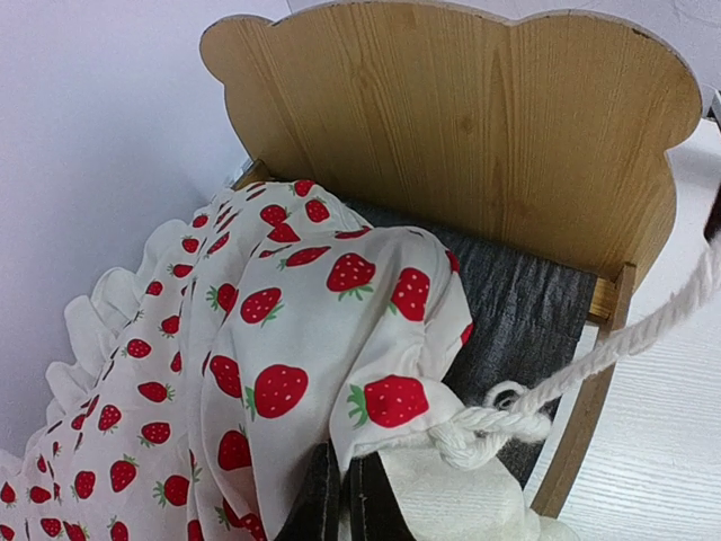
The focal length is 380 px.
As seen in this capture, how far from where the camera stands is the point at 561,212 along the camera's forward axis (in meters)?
0.228

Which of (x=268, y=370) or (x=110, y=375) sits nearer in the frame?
(x=268, y=370)

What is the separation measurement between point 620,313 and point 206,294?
0.257 m

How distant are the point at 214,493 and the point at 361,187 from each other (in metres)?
0.268

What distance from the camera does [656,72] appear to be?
0.121 metres

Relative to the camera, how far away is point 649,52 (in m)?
0.116

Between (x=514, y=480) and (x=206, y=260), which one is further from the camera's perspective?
(x=206, y=260)

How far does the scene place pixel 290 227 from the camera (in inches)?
8.08

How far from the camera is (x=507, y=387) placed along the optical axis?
0.766 feet

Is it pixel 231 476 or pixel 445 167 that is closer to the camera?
pixel 231 476

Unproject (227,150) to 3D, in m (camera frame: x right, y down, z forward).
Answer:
(-0.189, -0.175, 0.556)

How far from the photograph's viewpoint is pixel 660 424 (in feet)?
0.757

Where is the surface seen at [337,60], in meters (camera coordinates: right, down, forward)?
(-0.008, -0.132, 0.226)

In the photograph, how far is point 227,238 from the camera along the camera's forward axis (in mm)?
213

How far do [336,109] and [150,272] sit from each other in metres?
0.227

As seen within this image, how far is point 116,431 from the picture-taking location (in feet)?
0.560

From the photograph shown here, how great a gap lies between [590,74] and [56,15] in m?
0.475

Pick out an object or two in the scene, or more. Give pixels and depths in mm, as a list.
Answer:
- cream ruffled cloth (282,338): 113 mm
